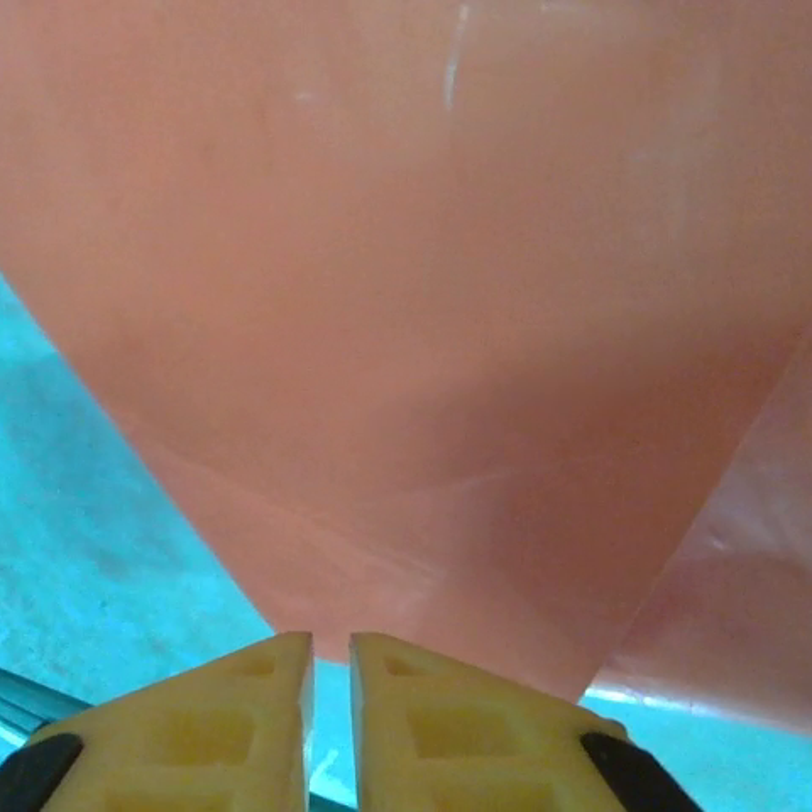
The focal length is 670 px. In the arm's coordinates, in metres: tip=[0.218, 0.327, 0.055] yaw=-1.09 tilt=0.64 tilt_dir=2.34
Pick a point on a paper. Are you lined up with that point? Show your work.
Paper: pixel (430, 305)
Spot straight below the gripper: (464, 499)
Offset right in the picture ≈ -0.012 m
Offset up in the picture ≈ 0.035 m
Picture right, in the arm's axes = (cos(yaw), sin(yaw)) = (cos(-1.09), sin(-1.09)) = (0.462, -0.887)
Picture up, in the arm's axes = (-sin(yaw), cos(yaw)) = (0.887, 0.462)
Move = offset right × picture right + offset up × picture up = -0.012 × (0.462, -0.887) + 0.035 × (0.887, 0.462) = (0.026, 0.027) m
Goal = tip + move = (0.218, 0.327) + (0.026, 0.027) = (0.244, 0.354) m
Length of the move = √(0.026² + 0.027²) = 0.037 m
Lined up (within 0.02 m)? 0.037 ≥ 0.02, so no
